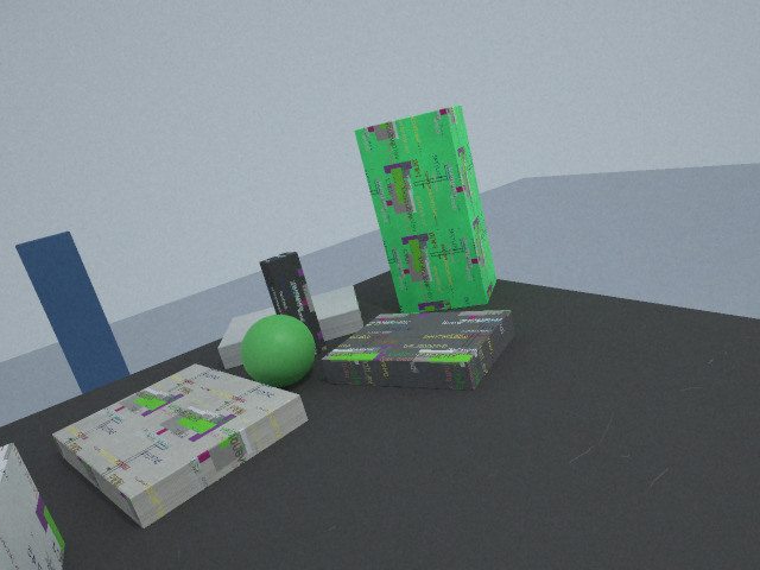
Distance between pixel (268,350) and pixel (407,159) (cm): 23.6
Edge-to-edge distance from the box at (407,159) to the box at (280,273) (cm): 9.6
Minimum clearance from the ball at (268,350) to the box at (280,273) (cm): 0.9
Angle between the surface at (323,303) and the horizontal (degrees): 0
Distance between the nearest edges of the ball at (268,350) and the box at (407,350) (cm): 1.6
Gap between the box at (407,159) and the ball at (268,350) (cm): 12.6
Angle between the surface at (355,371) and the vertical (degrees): 0
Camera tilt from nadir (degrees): 75
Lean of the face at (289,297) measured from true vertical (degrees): 0
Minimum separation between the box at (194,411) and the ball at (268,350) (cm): 0.6
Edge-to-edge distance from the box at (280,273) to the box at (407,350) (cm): 5.5
